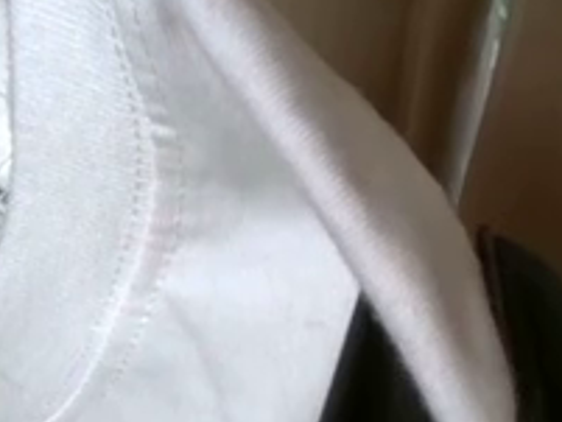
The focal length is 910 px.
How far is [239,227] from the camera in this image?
0.469 ft

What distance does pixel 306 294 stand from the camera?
0.458ft

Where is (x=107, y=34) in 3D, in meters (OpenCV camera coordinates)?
(-0.024, -0.025, 0.136)

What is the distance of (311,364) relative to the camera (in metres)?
0.140

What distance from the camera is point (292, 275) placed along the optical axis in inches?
5.53

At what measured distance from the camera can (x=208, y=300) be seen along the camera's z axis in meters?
0.149

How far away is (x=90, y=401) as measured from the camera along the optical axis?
0.170m

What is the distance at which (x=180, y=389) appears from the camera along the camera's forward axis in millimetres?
157

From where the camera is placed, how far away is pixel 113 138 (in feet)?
0.471

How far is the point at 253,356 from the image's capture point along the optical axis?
0.478 feet
